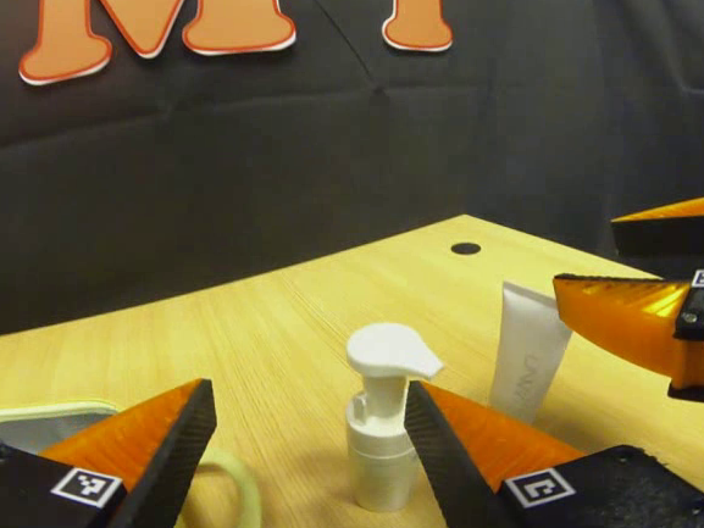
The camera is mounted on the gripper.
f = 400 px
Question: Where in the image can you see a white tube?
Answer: column 531, row 363

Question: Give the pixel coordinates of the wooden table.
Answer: column 262, row 333

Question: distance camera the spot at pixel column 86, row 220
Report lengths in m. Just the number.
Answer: 0.441

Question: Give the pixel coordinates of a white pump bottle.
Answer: column 381, row 431

